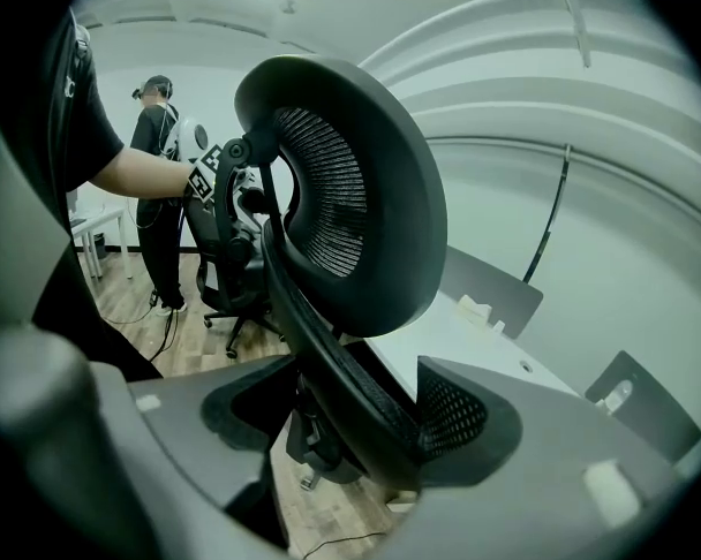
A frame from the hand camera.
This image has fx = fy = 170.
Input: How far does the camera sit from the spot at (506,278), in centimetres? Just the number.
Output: 59.4
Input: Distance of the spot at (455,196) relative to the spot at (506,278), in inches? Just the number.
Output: 28.3
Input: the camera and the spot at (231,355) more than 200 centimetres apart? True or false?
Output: False.
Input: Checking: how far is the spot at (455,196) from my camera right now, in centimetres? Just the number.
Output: 101.9
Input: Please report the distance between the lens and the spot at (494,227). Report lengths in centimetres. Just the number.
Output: 83.5
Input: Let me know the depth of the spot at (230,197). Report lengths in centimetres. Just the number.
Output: 24.9
